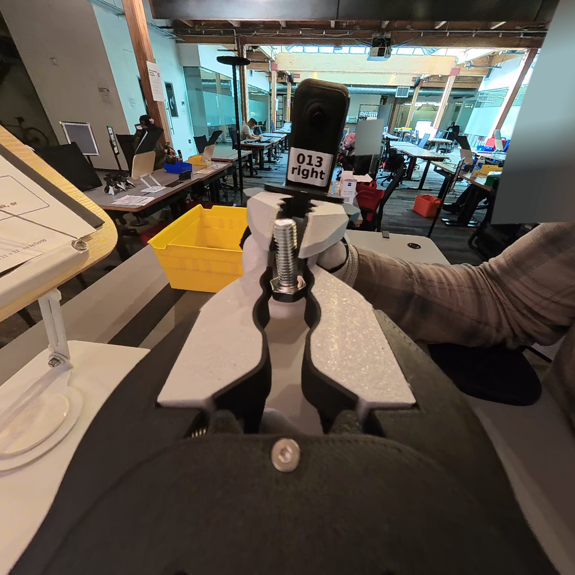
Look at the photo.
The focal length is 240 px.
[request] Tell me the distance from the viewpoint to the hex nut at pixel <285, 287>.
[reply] About 0.11m.
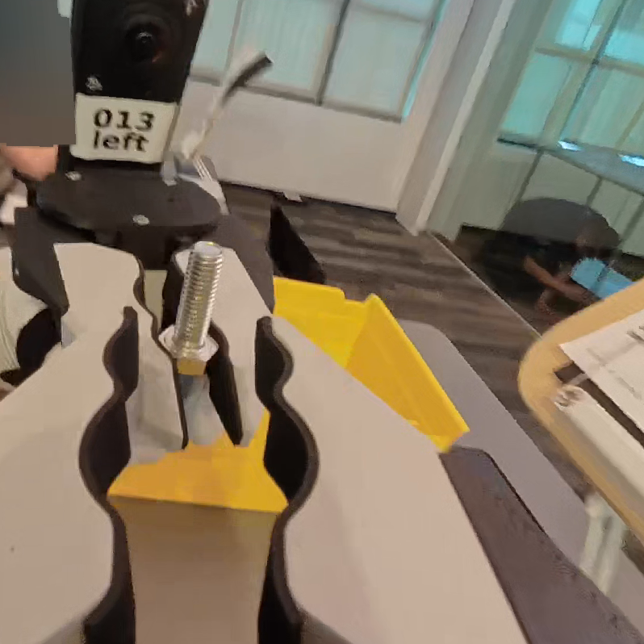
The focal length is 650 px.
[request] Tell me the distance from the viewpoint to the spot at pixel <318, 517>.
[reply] About 0.08m.
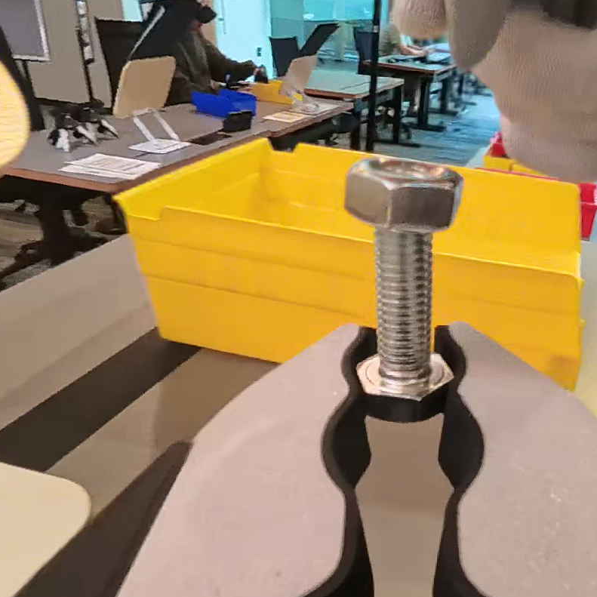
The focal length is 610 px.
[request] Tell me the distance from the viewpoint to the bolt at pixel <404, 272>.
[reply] About 0.10m.
